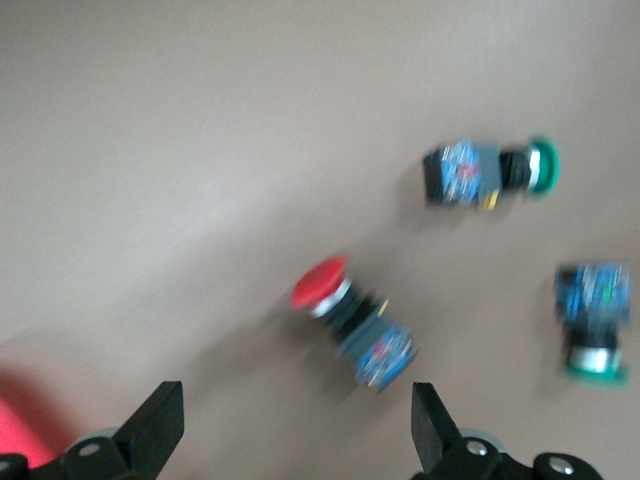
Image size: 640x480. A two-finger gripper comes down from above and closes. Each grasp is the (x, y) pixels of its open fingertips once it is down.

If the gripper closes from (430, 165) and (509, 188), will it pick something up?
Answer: No

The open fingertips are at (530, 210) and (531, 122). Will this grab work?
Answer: Yes

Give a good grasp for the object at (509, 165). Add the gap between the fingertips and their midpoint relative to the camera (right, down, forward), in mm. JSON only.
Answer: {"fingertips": [[482, 131], [491, 221]], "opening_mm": 61, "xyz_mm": [111, -46, 261]}

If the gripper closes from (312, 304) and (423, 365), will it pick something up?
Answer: No

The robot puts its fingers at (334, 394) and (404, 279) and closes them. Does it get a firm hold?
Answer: Yes

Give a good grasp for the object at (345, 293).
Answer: [[318, 351], [386, 283]]

